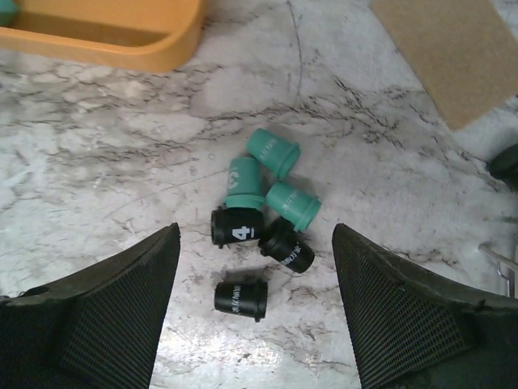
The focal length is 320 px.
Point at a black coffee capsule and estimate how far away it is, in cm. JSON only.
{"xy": [244, 299], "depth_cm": 26.3}
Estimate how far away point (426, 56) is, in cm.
30.3
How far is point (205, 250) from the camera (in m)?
0.294
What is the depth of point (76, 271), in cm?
29.0
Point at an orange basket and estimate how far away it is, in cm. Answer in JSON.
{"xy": [146, 36], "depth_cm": 29.8}
